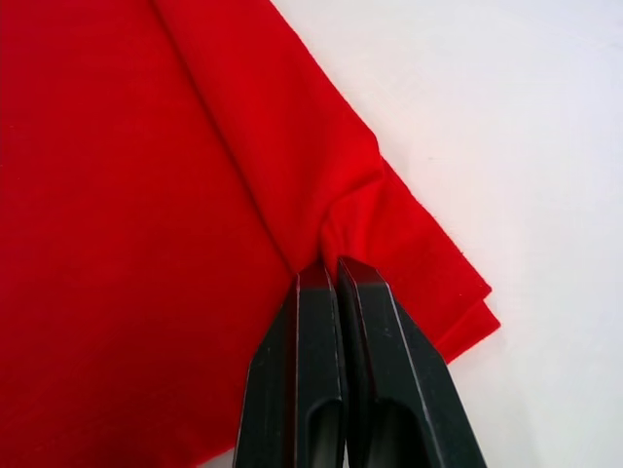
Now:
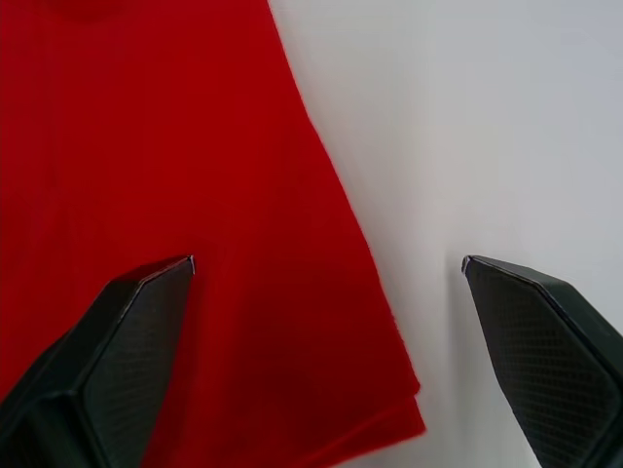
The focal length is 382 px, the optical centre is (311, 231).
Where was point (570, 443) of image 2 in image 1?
on the gripper
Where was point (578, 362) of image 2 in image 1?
on the gripper
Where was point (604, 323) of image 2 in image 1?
on the gripper
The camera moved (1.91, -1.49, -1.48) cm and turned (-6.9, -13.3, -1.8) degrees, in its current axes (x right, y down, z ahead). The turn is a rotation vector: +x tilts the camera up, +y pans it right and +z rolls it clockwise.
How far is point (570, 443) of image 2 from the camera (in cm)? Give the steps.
Match in image 1: it moves with the camera, so can't triangulate
Estimated depth ≈ 6.2 cm
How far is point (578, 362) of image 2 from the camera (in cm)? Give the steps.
Match in image 1: it moves with the camera, so can't triangulate
Estimated depth ≈ 6.0 cm
